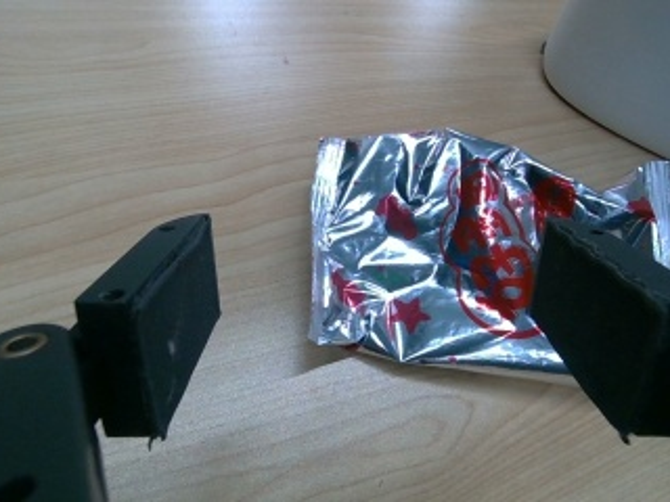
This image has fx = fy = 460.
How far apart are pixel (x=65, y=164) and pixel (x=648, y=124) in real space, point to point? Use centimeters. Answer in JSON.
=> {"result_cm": 30.5}
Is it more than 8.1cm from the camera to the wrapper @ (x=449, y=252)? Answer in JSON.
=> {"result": true}
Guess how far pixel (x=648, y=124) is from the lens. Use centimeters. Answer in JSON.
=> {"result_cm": 25.7}
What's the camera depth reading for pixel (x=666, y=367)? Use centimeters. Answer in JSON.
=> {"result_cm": 7.2}
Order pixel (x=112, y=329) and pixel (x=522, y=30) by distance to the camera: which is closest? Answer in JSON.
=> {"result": "pixel (x=112, y=329)"}
